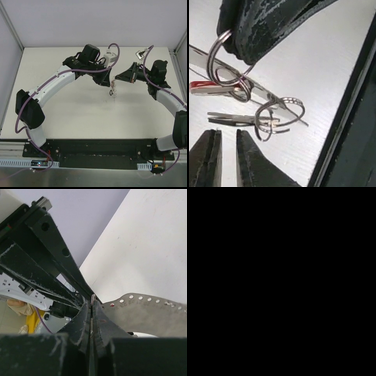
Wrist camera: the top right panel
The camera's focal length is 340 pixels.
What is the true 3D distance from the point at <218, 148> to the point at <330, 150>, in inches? I get 13.7 in.
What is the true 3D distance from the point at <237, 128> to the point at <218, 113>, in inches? I get 1.2 in.
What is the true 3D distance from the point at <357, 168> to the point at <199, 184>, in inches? I get 16.1 in.
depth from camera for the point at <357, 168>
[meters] Maybe 0.467 m.
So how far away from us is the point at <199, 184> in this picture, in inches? It's about 3.3 in away.
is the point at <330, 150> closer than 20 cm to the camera Nope.
